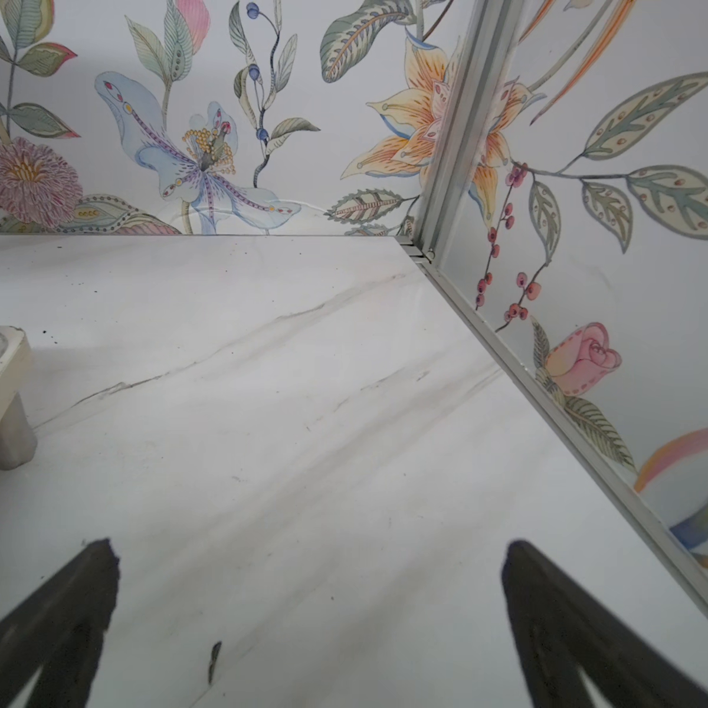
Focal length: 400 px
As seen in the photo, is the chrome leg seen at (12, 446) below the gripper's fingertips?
No
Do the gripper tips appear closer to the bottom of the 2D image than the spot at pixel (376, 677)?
No
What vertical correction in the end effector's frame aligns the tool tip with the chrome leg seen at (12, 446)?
Down 5.1 cm
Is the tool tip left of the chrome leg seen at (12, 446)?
No
